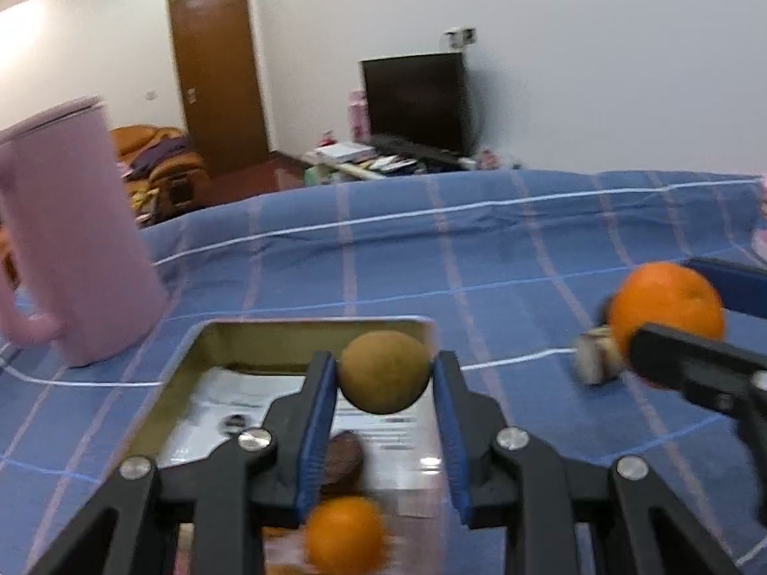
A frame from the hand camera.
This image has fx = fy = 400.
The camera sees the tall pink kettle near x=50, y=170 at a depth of 0.22 meters.
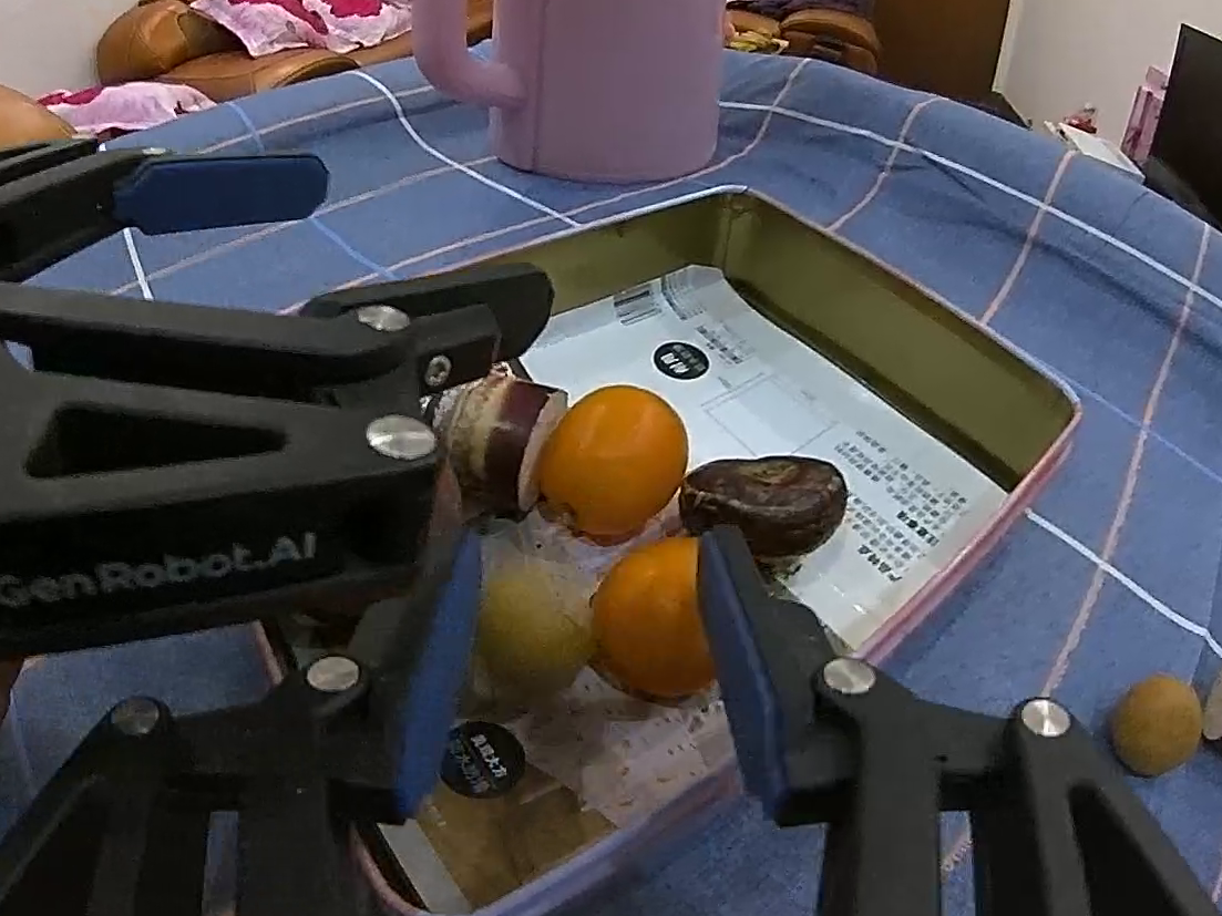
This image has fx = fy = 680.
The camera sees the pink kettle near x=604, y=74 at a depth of 0.33 meters.
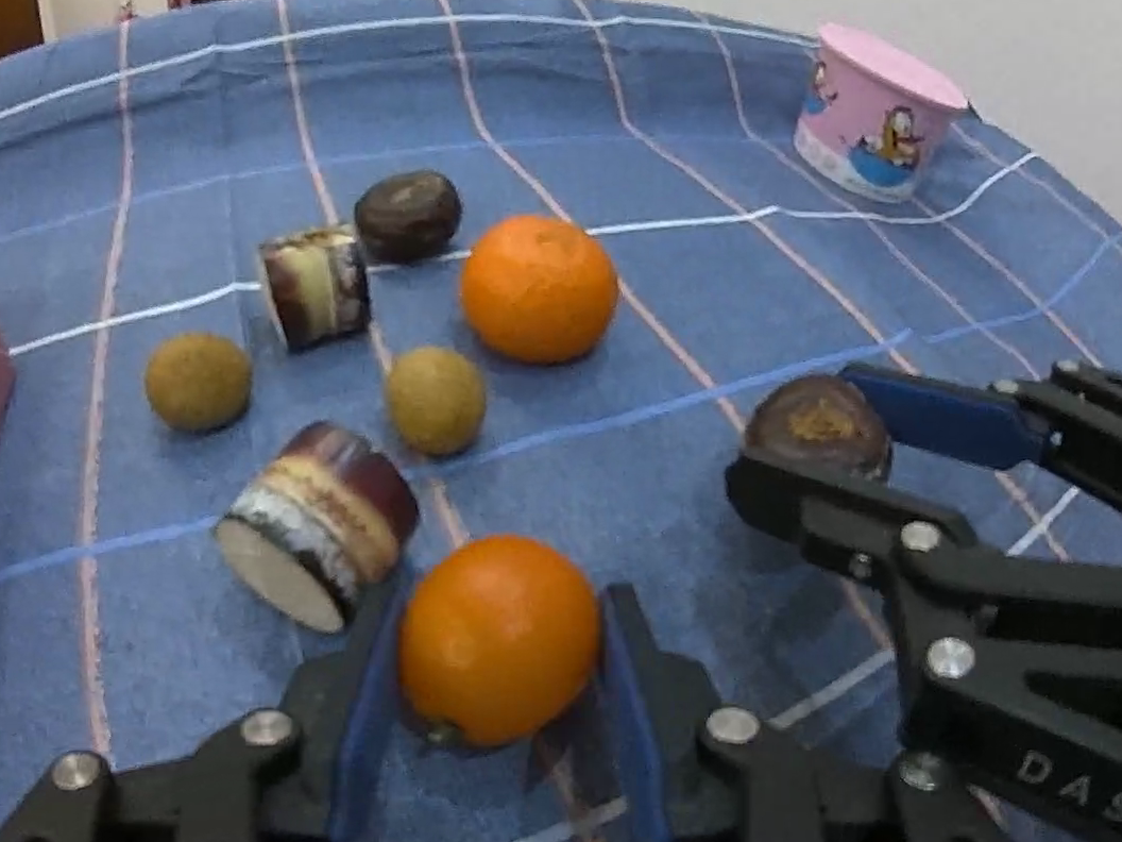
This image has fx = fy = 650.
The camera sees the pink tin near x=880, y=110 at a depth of 0.28 meters.
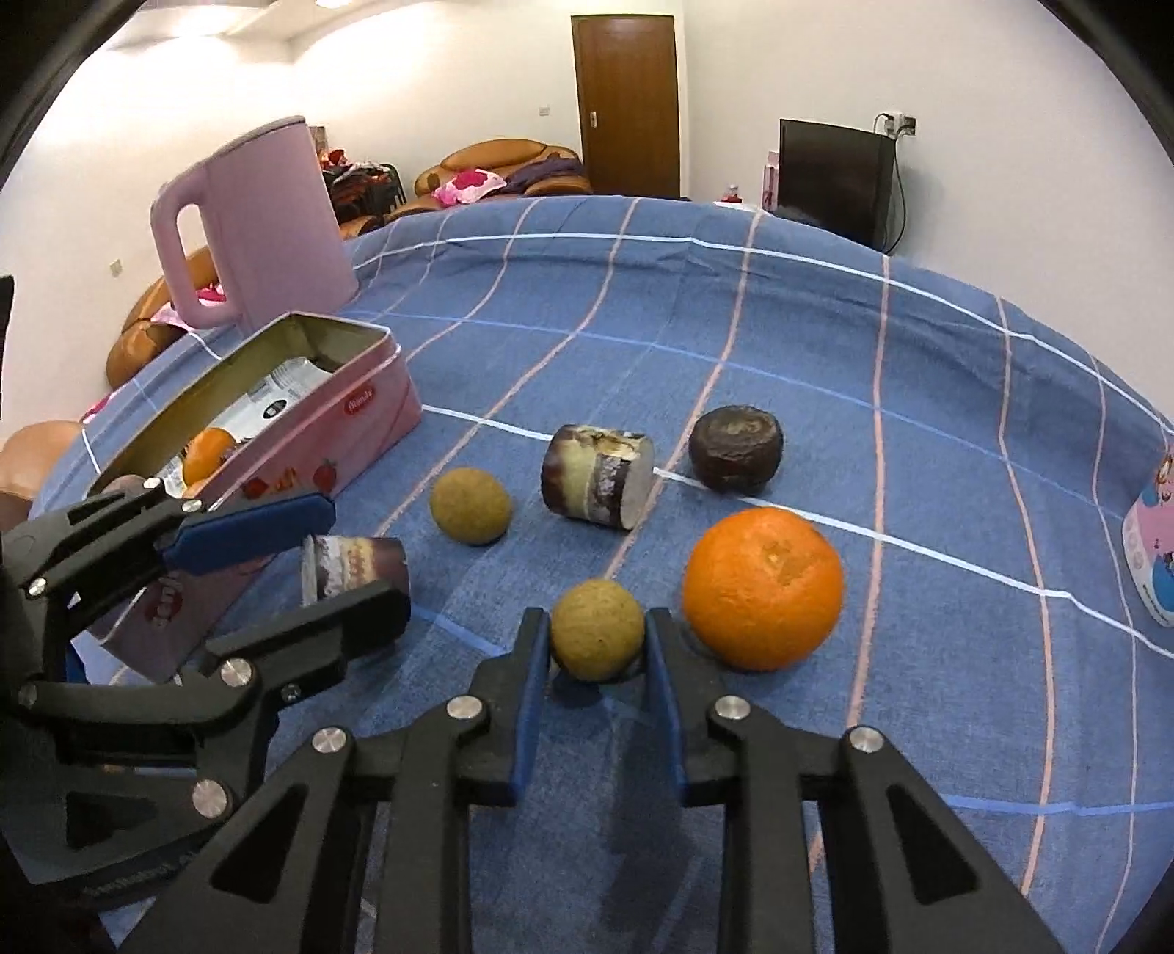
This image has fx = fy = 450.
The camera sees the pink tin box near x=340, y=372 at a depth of 0.16 meters.
